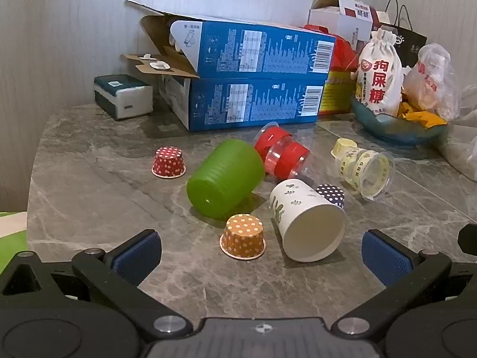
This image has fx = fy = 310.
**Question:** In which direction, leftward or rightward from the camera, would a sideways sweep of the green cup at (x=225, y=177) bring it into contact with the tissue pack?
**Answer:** leftward

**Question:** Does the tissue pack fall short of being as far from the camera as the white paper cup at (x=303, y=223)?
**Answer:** no

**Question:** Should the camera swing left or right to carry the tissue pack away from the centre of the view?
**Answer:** right

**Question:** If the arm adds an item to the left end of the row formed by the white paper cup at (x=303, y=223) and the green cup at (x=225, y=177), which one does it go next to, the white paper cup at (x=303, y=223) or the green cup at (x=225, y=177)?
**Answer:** the green cup

